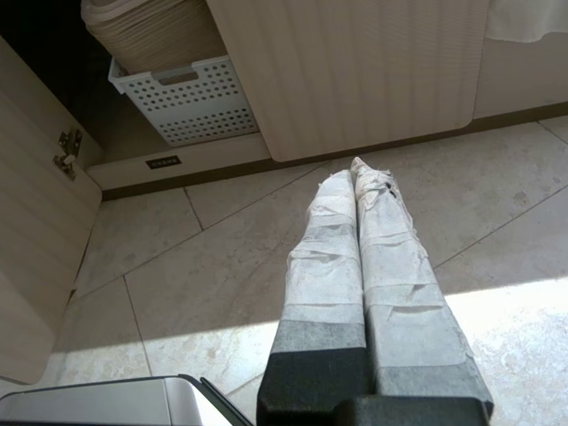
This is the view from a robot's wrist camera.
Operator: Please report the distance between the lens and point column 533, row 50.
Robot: Approx. 68.3cm
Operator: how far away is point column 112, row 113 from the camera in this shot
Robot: Approx. 107.9cm
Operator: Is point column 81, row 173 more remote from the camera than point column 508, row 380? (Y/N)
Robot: Y
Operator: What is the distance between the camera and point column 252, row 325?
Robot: Approx. 76.1cm
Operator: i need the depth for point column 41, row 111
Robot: Approx. 82.7cm
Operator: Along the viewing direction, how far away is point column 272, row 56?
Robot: Approx. 67.9cm
